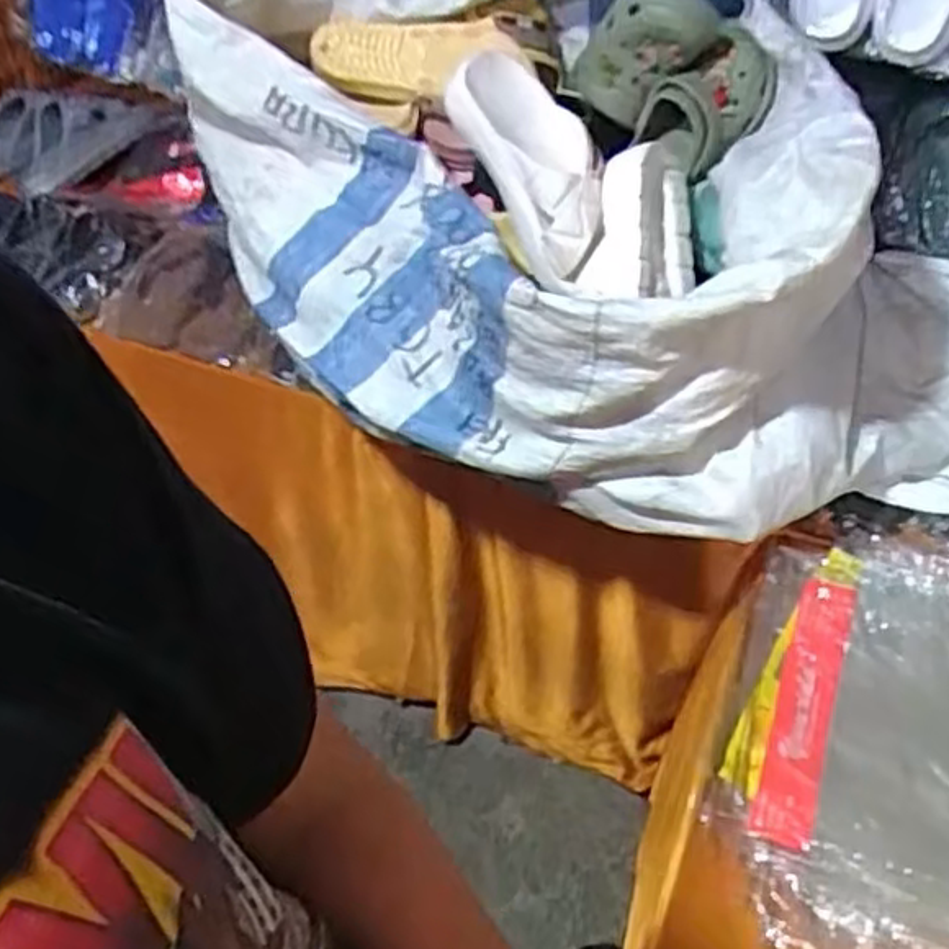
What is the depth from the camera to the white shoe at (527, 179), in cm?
94.7
